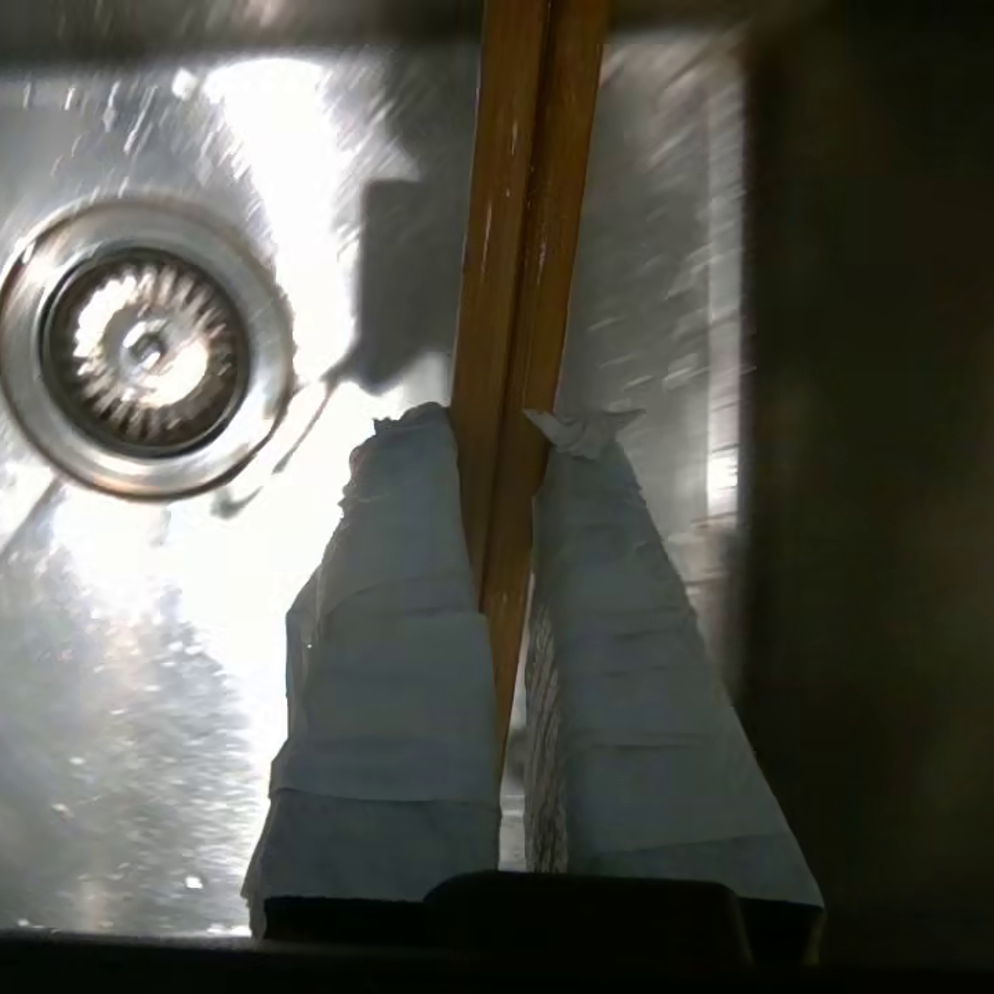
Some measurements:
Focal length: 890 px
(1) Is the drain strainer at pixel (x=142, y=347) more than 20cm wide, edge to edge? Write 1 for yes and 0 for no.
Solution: 0
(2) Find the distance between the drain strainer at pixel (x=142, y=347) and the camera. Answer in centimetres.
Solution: Roughly 35.3cm from the viewpoint.
